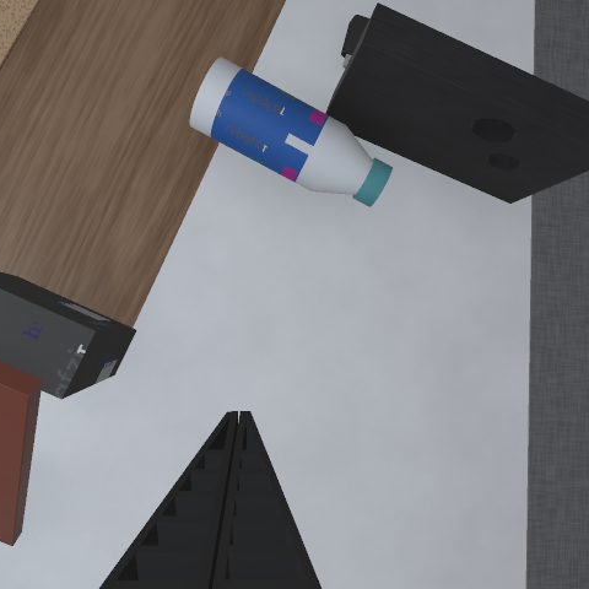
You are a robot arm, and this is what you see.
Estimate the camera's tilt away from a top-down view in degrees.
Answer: 9°
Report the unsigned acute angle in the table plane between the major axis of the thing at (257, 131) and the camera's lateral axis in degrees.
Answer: 27°
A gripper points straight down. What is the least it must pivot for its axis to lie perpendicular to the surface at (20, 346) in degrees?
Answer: 0°
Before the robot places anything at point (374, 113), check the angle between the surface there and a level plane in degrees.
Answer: 90°
